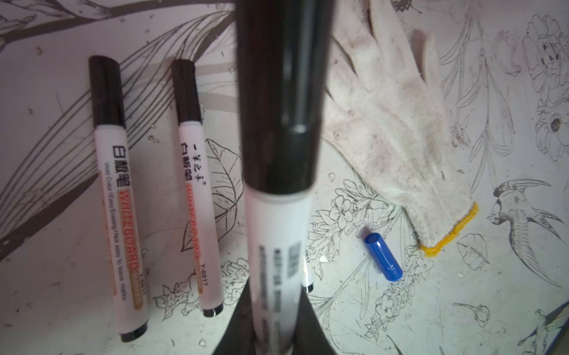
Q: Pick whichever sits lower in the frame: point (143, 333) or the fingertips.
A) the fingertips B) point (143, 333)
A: B
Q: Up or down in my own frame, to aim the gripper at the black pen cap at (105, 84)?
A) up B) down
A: A
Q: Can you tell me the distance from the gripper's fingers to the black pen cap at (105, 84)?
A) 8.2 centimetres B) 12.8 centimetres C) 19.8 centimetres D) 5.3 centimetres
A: B
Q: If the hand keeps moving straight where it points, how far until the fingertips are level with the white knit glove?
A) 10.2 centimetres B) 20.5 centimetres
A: A
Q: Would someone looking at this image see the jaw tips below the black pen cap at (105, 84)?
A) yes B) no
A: A
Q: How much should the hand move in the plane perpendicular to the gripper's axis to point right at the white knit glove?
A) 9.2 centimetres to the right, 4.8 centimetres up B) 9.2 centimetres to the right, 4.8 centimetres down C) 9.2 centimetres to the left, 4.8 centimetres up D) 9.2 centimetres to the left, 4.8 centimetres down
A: A
